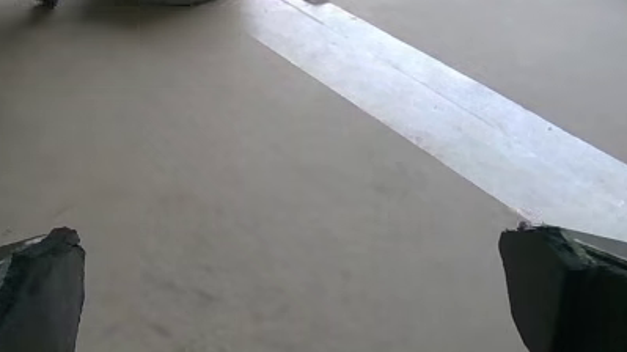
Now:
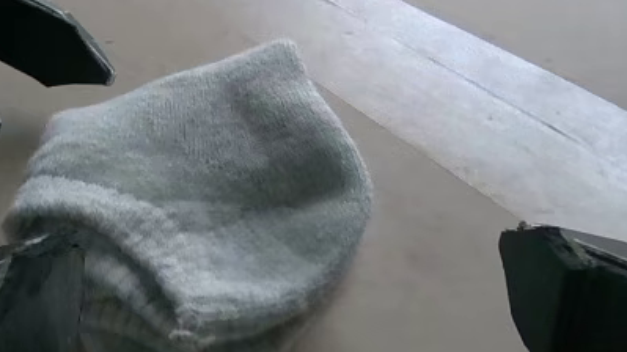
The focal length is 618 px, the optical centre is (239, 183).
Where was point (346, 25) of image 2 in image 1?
[331, 38]
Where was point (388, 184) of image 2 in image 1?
[364, 142]
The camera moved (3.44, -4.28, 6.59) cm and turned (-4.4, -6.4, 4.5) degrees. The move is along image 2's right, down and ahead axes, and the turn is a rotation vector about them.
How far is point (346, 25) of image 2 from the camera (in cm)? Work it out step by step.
Match in image 1: (331, 38)
Lens distortion: small
Corrected for the turn = (331, 38) rotated by (4.4, 6.4, -4.5) degrees = (392, -27)
Parallax in y = -27 − 25 = -52 px
Pixels from centre = -27 − 183 = -210 px
Depth = (focal length × move down − pixels from centre × move ahead) ÷ parallax = (618 × (-4.28) − (-210) × 6.59) ÷ (-52) = (-2645.04 − (-1383.9)) ÷ (-52) = -1261.14 ÷ (-52) = 24.3 cm
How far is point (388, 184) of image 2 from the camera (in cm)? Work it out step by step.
Match in image 1: (364, 142)
Lens distortion: small
Corrected for the turn = (364, 142) rotated by (4.4, 6.4, -4.5) degrees = (434, 79)
Parallax in y = 79 − 184 = -105 px
Pixels from centre = 79 − 183 = -104 px
Depth = (focal length × move down − pixels from centre × move ahead) ÷ parallax = (618 × (-4.28) − (-104) × 6.59) ÷ (-105) = (-2645.04 − (-685.36)) ÷ (-105) = -1959.68 ÷ (-105) = 18.7 cm
